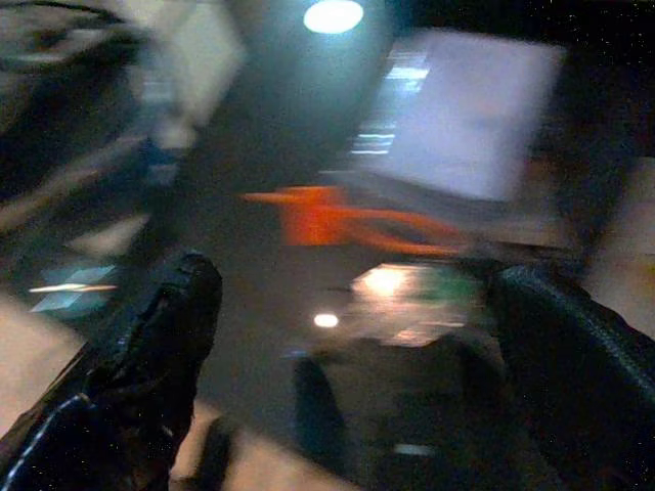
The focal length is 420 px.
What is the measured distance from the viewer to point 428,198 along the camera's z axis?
144mm

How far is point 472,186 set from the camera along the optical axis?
141mm

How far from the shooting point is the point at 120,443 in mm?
61

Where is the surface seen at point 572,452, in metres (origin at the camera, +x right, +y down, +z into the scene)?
(0.042, 0.036, 0.069)

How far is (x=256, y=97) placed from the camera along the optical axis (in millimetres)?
197

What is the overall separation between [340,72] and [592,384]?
6.41 inches

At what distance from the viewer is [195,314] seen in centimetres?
8.1

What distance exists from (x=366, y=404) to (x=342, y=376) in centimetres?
1.1

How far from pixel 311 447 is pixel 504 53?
0.532ft

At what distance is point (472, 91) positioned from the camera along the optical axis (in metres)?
0.159

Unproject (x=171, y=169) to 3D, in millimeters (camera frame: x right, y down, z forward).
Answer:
(-71, -33, 192)

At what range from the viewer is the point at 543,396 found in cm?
7.6

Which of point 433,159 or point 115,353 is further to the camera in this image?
point 433,159

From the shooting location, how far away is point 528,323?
0.083 m

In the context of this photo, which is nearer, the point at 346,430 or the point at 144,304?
the point at 144,304

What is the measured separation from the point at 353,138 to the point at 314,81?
0.044 meters

